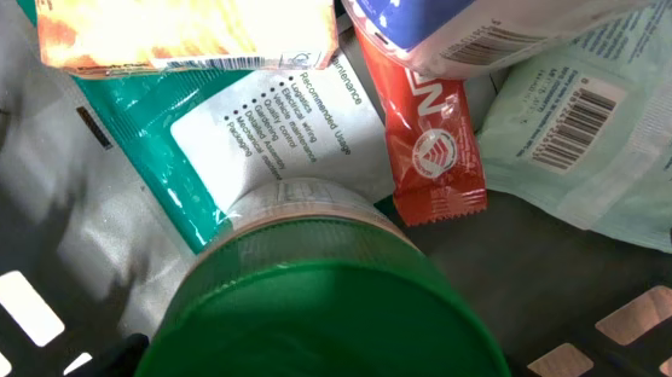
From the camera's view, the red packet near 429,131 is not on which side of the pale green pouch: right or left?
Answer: right
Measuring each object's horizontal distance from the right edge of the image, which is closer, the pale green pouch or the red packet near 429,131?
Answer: the pale green pouch
